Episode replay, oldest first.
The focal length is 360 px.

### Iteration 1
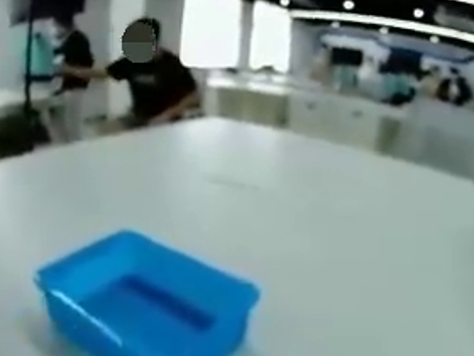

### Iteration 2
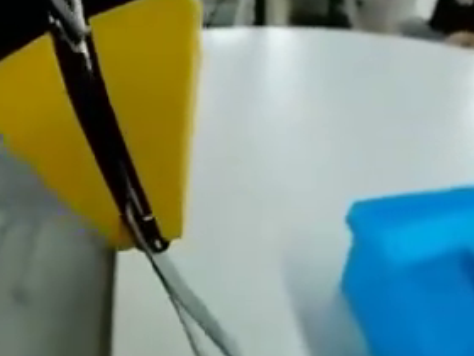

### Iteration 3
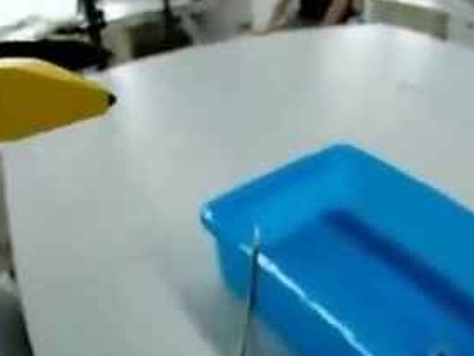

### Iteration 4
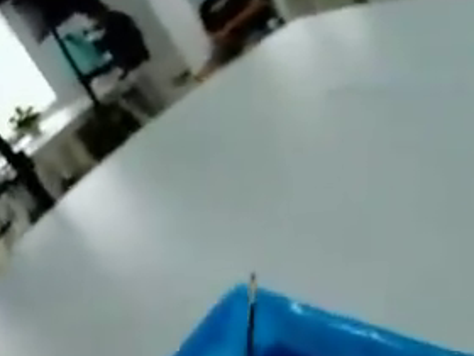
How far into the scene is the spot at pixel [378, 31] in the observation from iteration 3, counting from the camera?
0.99 m

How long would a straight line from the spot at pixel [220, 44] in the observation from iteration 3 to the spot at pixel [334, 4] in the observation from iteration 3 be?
1.62 m

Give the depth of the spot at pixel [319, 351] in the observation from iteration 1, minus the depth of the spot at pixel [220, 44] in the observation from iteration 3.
-0.52 m

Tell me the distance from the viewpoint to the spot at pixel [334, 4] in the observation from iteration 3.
2.06 m

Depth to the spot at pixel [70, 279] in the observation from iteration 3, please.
0.22 m

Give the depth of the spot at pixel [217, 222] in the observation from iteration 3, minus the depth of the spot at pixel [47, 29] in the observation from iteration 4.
-1.27 m

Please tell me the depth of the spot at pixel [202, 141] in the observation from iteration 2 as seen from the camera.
0.32 m

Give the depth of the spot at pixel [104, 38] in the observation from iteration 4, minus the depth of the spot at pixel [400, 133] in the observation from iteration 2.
1.68 m

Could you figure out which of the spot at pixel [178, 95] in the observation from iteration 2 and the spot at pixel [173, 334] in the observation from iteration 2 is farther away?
The spot at pixel [173, 334] in the observation from iteration 2

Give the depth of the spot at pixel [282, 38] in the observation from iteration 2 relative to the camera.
0.63 m

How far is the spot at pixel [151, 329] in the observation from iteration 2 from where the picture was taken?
0.17 m

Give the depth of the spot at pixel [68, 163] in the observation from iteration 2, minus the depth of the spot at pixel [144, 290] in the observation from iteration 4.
-0.24 m

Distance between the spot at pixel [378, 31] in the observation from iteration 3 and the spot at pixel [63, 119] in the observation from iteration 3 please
1.10 m

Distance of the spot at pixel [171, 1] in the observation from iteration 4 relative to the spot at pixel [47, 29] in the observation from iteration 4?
2.30 m

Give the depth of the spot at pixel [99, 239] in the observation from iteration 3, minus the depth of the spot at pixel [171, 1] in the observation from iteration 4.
-3.17 m

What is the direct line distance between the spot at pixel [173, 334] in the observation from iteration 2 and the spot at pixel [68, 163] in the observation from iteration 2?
0.13 m

